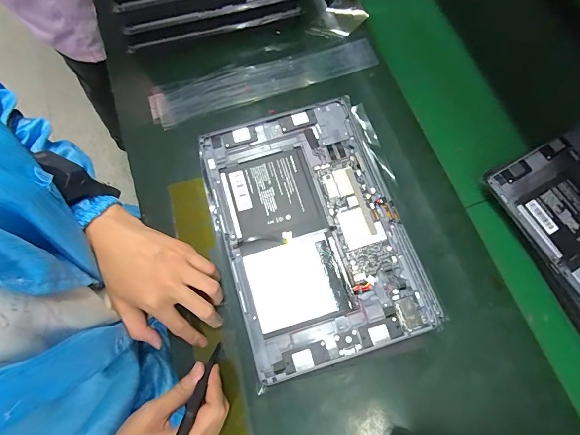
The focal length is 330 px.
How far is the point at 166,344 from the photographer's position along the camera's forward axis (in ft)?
1.343

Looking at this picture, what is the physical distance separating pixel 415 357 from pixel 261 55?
48.1cm

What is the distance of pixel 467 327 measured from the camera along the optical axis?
14.85 inches

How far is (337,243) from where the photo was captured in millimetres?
322

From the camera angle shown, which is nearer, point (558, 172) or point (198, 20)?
point (558, 172)

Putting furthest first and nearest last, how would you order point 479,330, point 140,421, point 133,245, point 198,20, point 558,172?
1. point 198,20
2. point 558,172
3. point 479,330
4. point 133,245
5. point 140,421

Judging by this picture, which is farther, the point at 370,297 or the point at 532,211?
the point at 532,211

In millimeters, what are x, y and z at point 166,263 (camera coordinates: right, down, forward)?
(-124, 46, 329)

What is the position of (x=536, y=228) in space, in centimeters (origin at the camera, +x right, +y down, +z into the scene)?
(29.8, 1.3, 39.8)

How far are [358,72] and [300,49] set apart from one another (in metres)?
0.102

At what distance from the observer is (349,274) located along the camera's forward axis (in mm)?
313

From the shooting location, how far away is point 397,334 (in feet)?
0.967

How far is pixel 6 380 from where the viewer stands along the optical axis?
205 mm

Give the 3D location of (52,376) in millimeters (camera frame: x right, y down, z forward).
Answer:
(-170, 113, 235)

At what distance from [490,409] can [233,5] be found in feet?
1.928

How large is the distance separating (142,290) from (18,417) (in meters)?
0.123

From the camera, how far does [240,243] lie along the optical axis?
32.2cm

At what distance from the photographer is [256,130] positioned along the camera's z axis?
1.180 feet

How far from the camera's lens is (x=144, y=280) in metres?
0.320

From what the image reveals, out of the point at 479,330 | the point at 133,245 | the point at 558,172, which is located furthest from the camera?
the point at 558,172

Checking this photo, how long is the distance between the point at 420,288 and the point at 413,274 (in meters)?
0.014

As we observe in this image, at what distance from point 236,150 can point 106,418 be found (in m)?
0.301

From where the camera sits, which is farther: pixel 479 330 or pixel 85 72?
pixel 85 72
